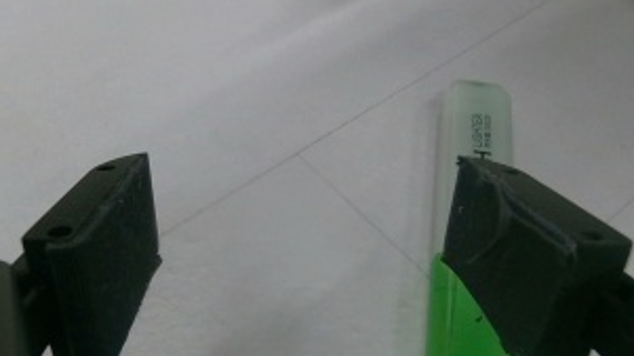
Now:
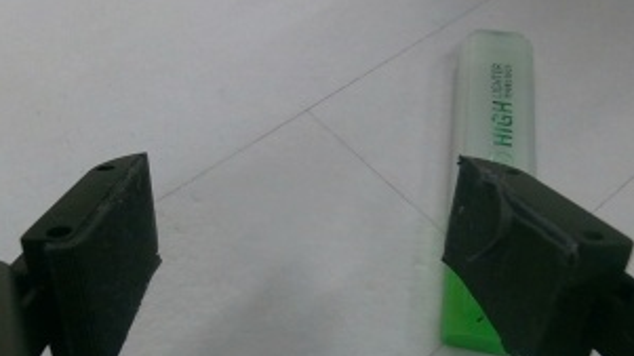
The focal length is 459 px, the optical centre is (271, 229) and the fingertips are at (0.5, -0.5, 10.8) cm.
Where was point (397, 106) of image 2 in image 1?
[383, 151]
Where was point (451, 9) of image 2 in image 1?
[434, 58]
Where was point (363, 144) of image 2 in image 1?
[351, 188]
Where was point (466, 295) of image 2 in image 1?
[448, 340]
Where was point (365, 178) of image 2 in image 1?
[352, 221]
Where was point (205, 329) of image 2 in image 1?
out of view
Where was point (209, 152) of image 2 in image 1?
[203, 194]
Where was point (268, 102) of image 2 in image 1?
[260, 145]
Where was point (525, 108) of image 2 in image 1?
[504, 157]
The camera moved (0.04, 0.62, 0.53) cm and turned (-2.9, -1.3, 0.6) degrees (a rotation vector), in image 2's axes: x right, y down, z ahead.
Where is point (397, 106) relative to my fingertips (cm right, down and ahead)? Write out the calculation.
Same point in image 1: (383, 151)
Lens distortion: small
With the camera's turn undone = (383, 151) rotated by (2.9, 1.3, -0.6) degrees = (394, 125)
Shift in y = 125 - 106 = 19 px
Pixels from centre = 125 - 229 = -104 px
Depth = (focal length * move down - pixels from centre * move ahead) / shift = (459 * 0.62 - (-104) * 0.53) / 19 = (284.58 - (-55.12)) / 19 = 339.7 / 19 = 17.9 cm
Right of the camera = (x - centre x) * depth / focal length = (397 - 271) * 17.9 / 459 = 4.9 cm
Down from the camera = (y - centre y) * depth / focal length = (106 - 229) * 17.9 / 459 = -4.8 cm
From the fingertips = (right, down, depth) - fingertips = (4.9, -4.8, 17.9) - (0.5, -0.5, 10.8) = (4.4, -4.3, 7.1) cm
Between the fingers? no
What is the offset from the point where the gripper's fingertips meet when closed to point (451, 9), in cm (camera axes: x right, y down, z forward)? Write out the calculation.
Same point in image 1: (434, 58)
Lens distortion: small
With the camera's turn undone = (434, 58) rotated by (2.9, 1.3, -0.6) degrees = (447, 28)
Shift in y = 28 - 9 = 19 px
Pixels from centre = 28 - 229 = -201 px
Depth = (focal length * move down - pixels from centre * move ahead) / shift = (459 * 0.62 - (-201) * 0.53) / 19 = (284.58 - (-106.53)) / 19 = 391.11 / 19 = 20.6 cm
Right of the camera ~ 8.2 cm
Down from the camera ~ -10.0 cm
From the fingertips = (right, down, depth) - fingertips = (8.2, -10.0, 20.6) - (0.5, -0.5, 10.8) = (7.7, -9.5, 9.8) cm
Between the fingers? no
